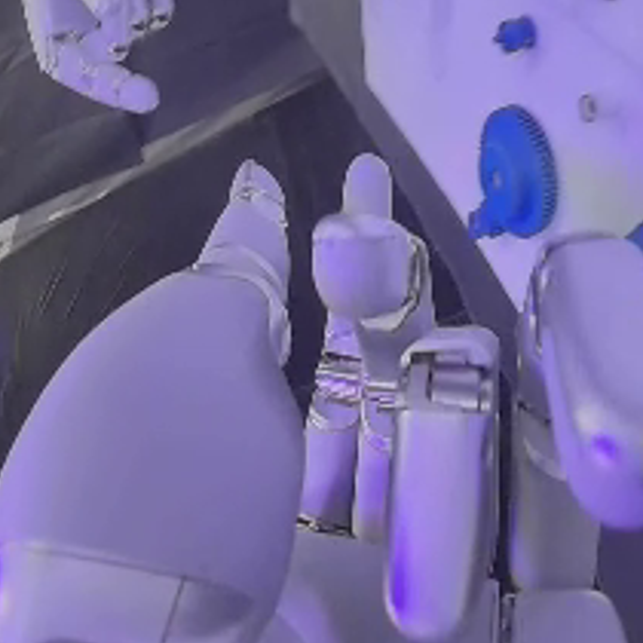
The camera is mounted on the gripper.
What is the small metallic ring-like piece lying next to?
It is lying next to the large blue gear.
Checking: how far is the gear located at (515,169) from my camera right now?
7.9 in.
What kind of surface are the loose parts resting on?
A smooth, pale surface
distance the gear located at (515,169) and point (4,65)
52.6 in.
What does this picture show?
A close-up view of a pale robotic hand with jointed fingers beside a light surface holding blue gears, with part of another robotic hand at the top left.
